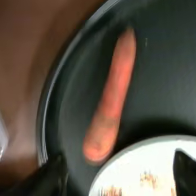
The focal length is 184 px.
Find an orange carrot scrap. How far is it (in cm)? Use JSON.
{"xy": [112, 94], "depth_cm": 17.0}
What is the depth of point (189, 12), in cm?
16.8
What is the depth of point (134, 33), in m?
0.175
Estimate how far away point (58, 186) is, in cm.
8.2
